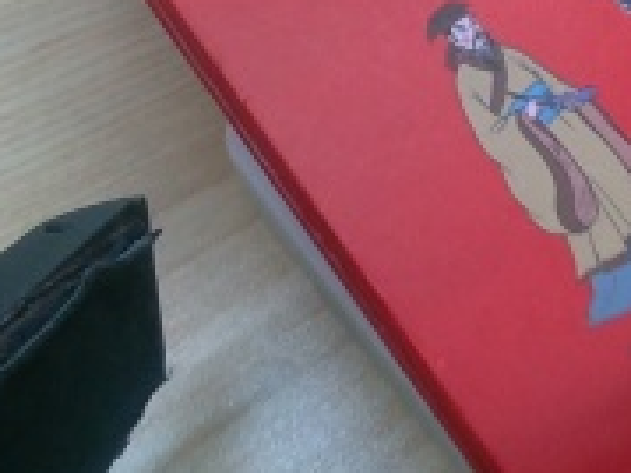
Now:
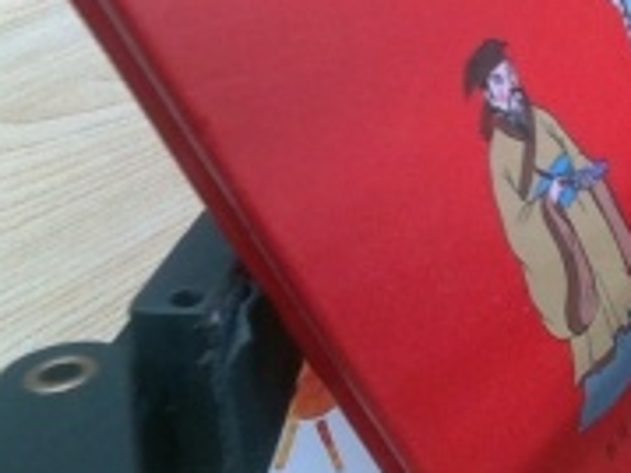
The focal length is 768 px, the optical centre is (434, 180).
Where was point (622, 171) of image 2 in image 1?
moved
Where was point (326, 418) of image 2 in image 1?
hidden
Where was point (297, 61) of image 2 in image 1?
moved
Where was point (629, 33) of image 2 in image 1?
moved
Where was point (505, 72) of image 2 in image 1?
moved
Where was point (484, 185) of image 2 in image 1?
moved
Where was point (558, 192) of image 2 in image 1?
moved
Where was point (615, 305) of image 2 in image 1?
moved
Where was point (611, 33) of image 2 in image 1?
moved
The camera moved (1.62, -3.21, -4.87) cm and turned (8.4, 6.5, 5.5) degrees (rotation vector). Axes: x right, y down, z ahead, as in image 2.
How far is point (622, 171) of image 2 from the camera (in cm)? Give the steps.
In image 1: it moved, so can't triangulate
Estimated depth ≈ 8.8 cm
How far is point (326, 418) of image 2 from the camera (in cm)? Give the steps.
In image 1: hidden, so can't triangulate
Estimated depth ≈ 18.3 cm
